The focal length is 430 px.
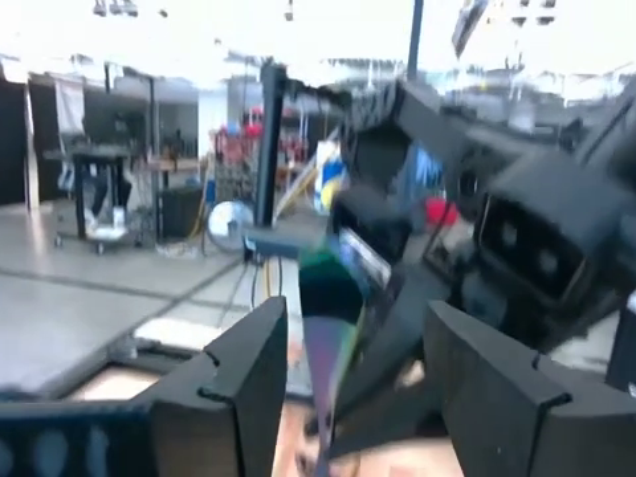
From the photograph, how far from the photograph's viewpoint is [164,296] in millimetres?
3157

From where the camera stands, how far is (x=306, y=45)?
4.521 meters

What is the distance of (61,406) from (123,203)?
4.978 meters

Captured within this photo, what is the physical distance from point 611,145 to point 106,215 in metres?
4.898

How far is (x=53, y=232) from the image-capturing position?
464.6 cm

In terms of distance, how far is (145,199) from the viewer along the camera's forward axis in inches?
186.07

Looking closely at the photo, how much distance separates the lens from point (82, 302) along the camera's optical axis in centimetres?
295.2

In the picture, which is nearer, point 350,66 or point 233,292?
point 233,292

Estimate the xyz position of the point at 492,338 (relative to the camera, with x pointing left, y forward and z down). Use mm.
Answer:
(-34, 82, 19)

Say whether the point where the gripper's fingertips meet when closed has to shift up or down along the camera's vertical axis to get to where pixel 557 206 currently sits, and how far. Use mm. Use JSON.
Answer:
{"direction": "up", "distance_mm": 32}

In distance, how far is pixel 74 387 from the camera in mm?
609

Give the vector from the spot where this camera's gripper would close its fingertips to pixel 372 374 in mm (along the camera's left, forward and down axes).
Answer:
(-11, 59, 33)

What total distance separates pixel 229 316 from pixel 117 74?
10.967 feet

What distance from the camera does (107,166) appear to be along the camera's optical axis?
14.386 ft

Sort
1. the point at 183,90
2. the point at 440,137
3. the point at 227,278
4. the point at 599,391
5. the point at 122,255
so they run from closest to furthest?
the point at 599,391, the point at 440,137, the point at 227,278, the point at 122,255, the point at 183,90

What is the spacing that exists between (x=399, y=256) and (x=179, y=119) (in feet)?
16.564

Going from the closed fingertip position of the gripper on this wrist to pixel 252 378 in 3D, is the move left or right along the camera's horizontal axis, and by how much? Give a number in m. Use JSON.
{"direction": "left", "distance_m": 0.022}

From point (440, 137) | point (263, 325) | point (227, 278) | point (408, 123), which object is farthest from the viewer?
point (227, 278)

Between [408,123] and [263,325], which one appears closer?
[263,325]

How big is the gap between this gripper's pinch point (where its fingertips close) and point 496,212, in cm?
9.2

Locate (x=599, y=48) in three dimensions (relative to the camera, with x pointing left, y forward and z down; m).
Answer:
(-2.713, 4.083, -1.832)

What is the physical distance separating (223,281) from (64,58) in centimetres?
330.1

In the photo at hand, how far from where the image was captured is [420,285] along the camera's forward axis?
18.7 cm

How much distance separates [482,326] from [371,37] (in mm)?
4858

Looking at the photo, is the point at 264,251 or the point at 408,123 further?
the point at 264,251

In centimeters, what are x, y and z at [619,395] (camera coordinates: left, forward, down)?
(-4.4, 6.1, 2.3)

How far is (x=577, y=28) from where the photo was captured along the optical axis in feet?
13.335
